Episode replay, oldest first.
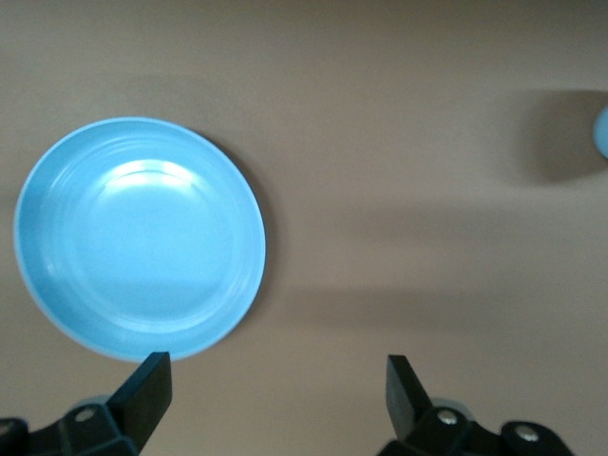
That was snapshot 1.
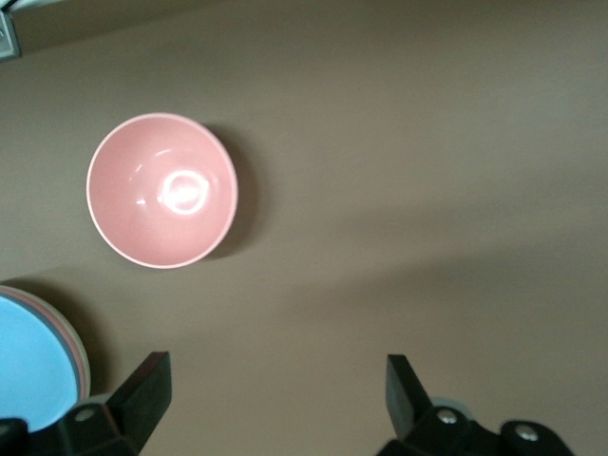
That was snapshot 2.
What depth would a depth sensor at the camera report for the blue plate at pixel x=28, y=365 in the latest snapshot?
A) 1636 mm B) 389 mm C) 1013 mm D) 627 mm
B
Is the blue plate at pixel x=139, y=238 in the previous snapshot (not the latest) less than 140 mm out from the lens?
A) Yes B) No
B
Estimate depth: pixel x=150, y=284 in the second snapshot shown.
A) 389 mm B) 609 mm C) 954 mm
A
